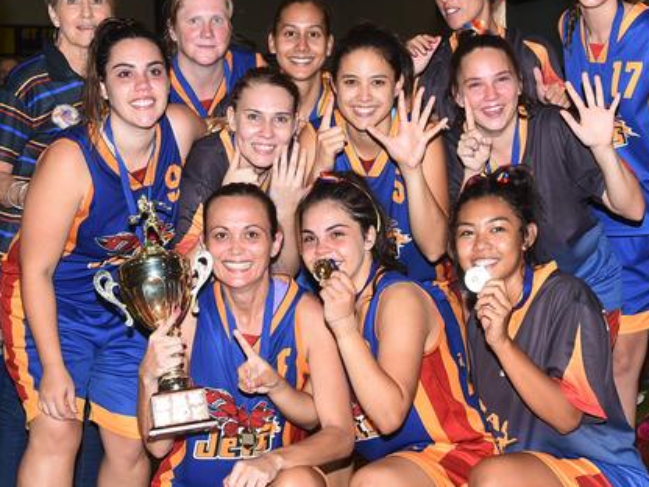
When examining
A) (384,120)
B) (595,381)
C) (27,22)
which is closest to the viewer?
(595,381)

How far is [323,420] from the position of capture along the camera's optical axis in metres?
3.06

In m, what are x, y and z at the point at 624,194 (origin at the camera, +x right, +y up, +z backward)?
(0.82, 0.13, -3.44)

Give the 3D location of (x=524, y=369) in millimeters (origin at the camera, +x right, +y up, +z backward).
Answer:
(465, -292, -2891)

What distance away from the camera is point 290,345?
3.13 metres

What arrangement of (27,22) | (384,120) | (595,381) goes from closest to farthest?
(595,381) → (384,120) → (27,22)

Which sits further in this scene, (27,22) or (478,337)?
(27,22)

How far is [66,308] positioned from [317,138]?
0.85 meters

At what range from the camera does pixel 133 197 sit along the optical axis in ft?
10.6

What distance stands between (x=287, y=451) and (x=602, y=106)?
4.24 ft

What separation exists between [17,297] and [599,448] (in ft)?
5.22

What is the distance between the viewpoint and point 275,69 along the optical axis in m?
3.50

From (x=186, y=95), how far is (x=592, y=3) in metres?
1.22

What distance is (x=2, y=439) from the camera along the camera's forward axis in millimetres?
3706

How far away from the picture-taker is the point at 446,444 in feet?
10.7

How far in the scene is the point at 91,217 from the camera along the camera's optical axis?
321cm

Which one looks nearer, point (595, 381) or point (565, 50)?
point (595, 381)

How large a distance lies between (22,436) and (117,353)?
53 centimetres

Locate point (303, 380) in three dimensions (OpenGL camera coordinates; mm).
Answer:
(-54, -354, -3204)

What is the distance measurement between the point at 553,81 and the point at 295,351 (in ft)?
4.28

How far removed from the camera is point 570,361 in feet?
9.80

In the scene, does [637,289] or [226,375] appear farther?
[637,289]

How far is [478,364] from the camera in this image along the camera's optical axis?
10.3ft
